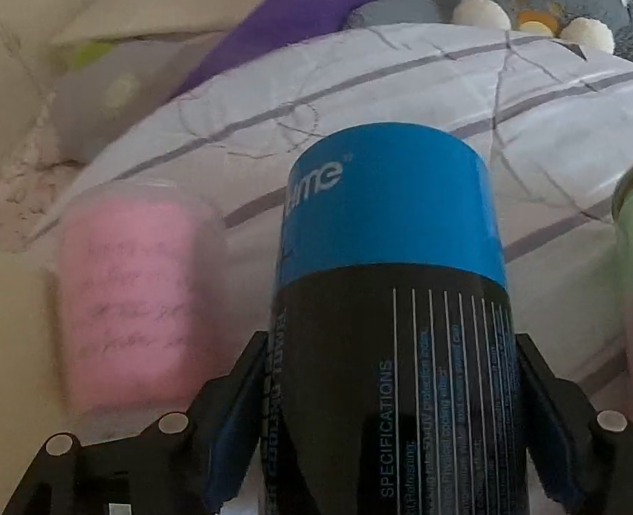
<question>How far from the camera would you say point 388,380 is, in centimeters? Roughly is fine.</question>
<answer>around 8 cm</answer>
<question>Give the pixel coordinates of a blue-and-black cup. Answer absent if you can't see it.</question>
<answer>394,347</answer>
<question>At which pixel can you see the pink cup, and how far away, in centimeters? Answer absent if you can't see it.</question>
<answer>132,293, 11 cm</answer>
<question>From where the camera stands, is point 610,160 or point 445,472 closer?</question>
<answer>point 445,472</answer>
